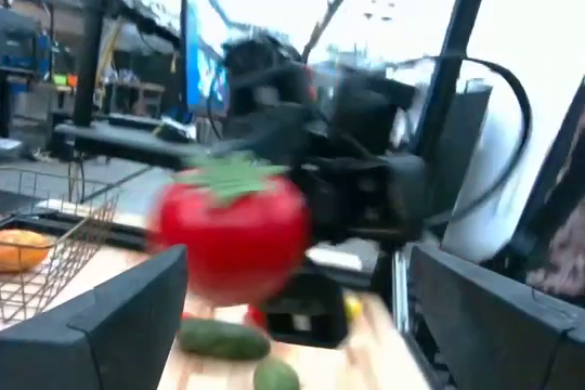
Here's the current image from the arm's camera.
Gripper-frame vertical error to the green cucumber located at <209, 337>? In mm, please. down by 264
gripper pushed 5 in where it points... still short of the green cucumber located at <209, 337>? Yes.
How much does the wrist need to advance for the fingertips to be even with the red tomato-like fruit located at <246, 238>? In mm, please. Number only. 46
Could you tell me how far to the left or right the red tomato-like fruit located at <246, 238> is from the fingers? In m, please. left by 0.021
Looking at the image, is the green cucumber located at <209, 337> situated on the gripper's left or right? left
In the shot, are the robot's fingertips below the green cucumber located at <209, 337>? No.
